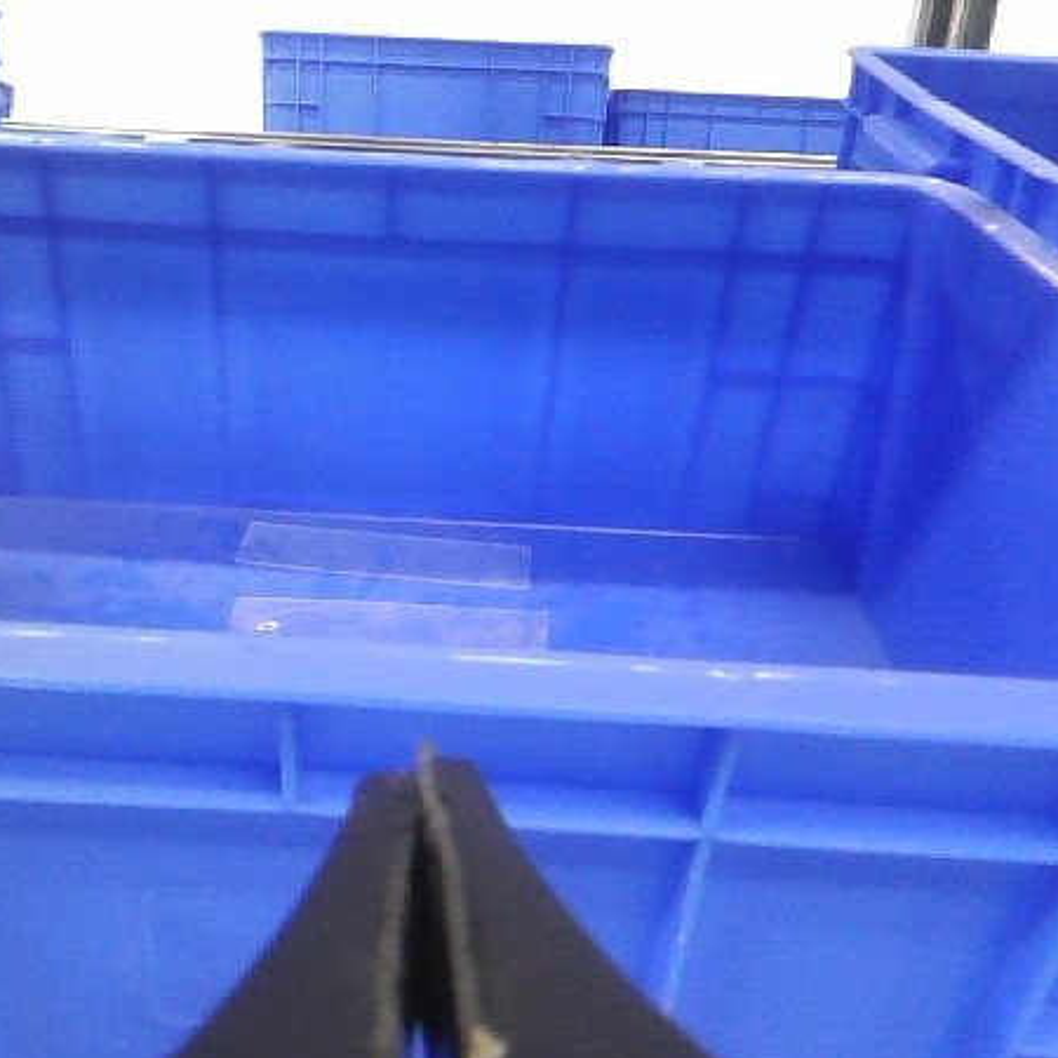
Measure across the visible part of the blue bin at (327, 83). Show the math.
Actual span ≈ 41.6 cm
Edges: (264, 81), (605, 96)
Span in the image = sqrt((605 - 264)^2 + (96 - 81)^2) = 341 px
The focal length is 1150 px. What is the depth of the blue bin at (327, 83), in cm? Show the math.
Distance from the camera = focal length * actual span / span in the image = 1150 * 41.6 / 341 = 140.3 cm
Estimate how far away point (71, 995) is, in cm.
22.4
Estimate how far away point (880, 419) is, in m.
0.466
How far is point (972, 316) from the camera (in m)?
0.396
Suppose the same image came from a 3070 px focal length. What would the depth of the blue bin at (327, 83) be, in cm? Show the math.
Distance from the camera = focal length * actual span / span in the image = 3070 * 41.6 / 341 = 374.5 cm
